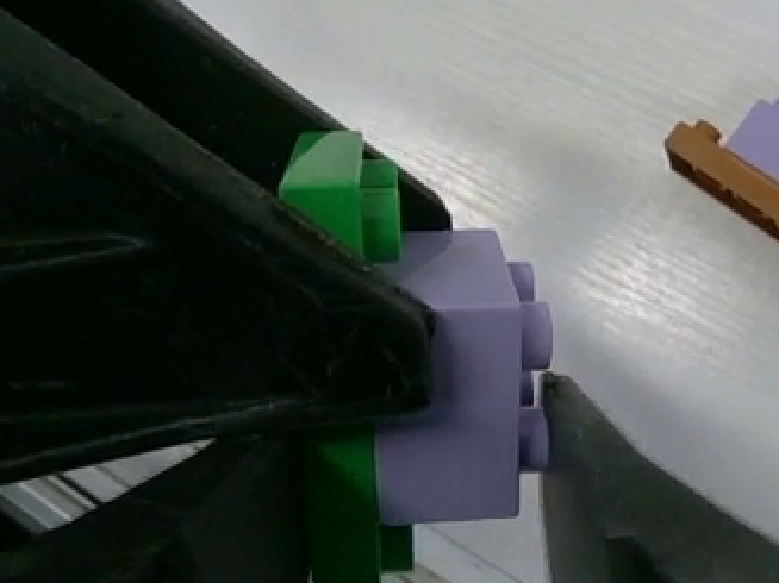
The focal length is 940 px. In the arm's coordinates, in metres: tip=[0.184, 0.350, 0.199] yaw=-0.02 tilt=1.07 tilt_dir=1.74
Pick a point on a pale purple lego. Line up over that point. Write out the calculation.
Pale purple lego: at (470, 379)
Where the gripper would land: (429, 398)
Gap right in the image ≈ 0.017 m
Gap up in the image ≈ 0.001 m
Image right, in the arm's axes = (cos(yaw), sin(yaw)) = (cos(-0.02), sin(-0.02)) = (1.000, -0.020)
Image up, in the arm's axes = (-sin(yaw), cos(yaw)) = (0.020, 1.000)
Move = gap right × image right + gap up × image up = 0.017 × (1.000, -0.020) + 0.001 × (0.020, 1.000) = (0.017, 0.001) m
New position = tip + move = (0.184, 0.350) + (0.017, 0.001) = (0.201, 0.351) m
Distance to move = √(0.017² + 0.001²) = 0.017 m
Already lined up (within 0.02 m)? 0.017 < 0.02, so yes
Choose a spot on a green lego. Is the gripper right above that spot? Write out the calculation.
Green lego: at (332, 503)
Where the gripper would land: (429, 398)
Gap right in the image ≈ -0.003 m
Gap up in the image ≈ -0.015 m
Image right, in the arm's axes = (cos(yaw), sin(yaw)) = (cos(-0.02), sin(-0.02)) = (1.000, -0.020)
Image up, in the arm's axes = (-sin(yaw), cos(yaw)) = (0.020, 1.000)
Move = gap right × image right + gap up × image up = -0.003 × (1.000, -0.020) + (-0.015) × (0.020, 1.000) = (-0.003, -0.015) m
New position = tip + move = (0.184, 0.350) + (-0.003, -0.015) = (0.181, 0.335) m
Distance to move = √((-0.003)² + (-0.015)²) = 0.015 m
Lined up (within 0.02 m)? 0.015 < 0.02, so yes
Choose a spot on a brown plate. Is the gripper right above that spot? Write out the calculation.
Brown plate: at (761, 179)
Where the gripper would land: (429, 398)
Gap right in the image ≈ 0.049 m
Gap up in the image ≈ 0.072 m
Image right, in the arm's axes = (cos(yaw), sin(yaw)) = (cos(-0.02), sin(-0.02)) = (1.000, -0.020)
Image up, in the arm's axes = (-sin(yaw), cos(yaw)) = (0.020, 1.000)
Move = gap right × image right + gap up × image up = 0.049 × (1.000, -0.020) + 0.072 × (0.020, 1.000) = (0.050, 0.071) m
New position = tip + move = (0.184, 0.350) + (0.050, 0.071) = (0.234, 0.421) m
Distance to move = √(0.050² + 0.071²) = 0.087 m
Lined up (within 0.02 m)? 0.087 ≥ 0.02, so no
